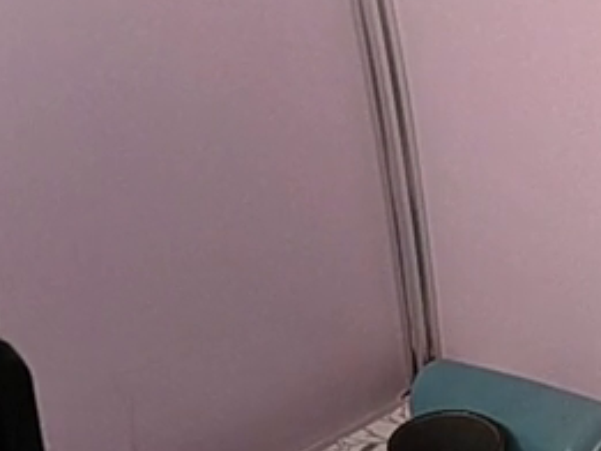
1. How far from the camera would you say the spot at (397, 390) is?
It's roughly 0.900 metres from the lens.
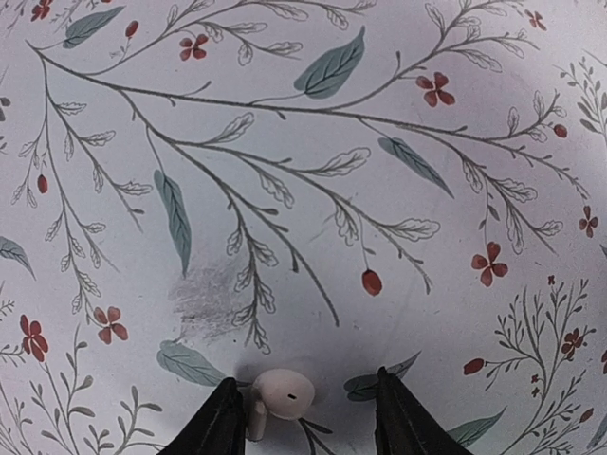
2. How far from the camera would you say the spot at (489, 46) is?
It's roughly 0.100 metres from the lens.
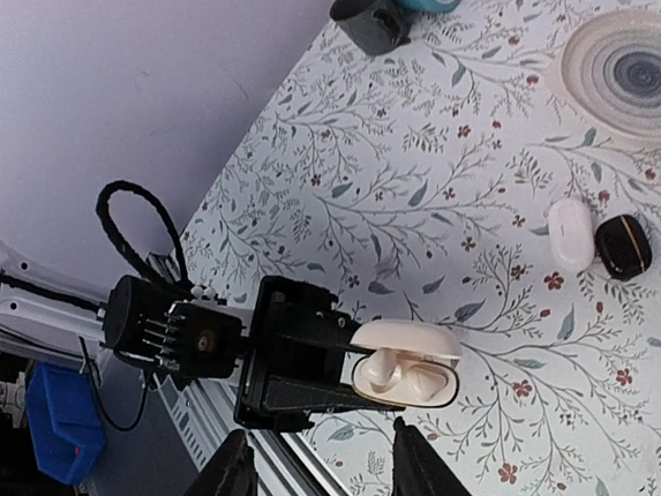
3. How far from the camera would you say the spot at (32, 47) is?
It's roughly 0.438 metres from the lens.
